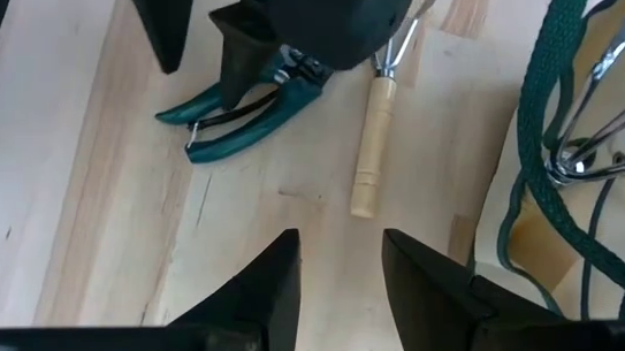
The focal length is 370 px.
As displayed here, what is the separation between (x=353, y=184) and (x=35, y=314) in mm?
213

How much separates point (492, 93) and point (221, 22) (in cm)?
19.7

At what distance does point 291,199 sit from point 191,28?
13.4cm

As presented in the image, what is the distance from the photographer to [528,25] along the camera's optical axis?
281mm

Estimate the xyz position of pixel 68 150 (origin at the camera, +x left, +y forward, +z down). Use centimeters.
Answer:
(15.5, 23.7, -1.6)

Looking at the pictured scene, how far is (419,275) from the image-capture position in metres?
0.078

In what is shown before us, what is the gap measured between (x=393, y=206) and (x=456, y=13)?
0.495ft

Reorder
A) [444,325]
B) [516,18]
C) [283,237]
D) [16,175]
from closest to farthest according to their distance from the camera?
[444,325] → [283,237] → [16,175] → [516,18]

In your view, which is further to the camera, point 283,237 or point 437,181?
point 437,181

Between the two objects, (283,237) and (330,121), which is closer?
(283,237)

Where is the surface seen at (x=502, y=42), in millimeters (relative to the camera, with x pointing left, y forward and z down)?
(-140, 277, -99)

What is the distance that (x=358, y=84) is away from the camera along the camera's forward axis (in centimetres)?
26.2

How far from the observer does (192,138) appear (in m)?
0.244

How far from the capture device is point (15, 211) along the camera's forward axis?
9.04 inches

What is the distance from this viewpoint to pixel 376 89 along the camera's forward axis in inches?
10.07

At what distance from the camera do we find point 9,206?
0.753 ft

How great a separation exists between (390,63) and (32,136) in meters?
0.239

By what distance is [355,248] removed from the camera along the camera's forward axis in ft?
0.816

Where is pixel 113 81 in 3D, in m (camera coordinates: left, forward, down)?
(0.130, 0.245, -0.061)

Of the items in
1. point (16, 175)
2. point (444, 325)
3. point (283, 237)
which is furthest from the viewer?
point (16, 175)

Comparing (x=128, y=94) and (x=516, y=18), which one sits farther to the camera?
(x=516, y=18)

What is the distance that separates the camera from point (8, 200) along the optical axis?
0.754 ft

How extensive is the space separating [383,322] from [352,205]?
8.1 cm
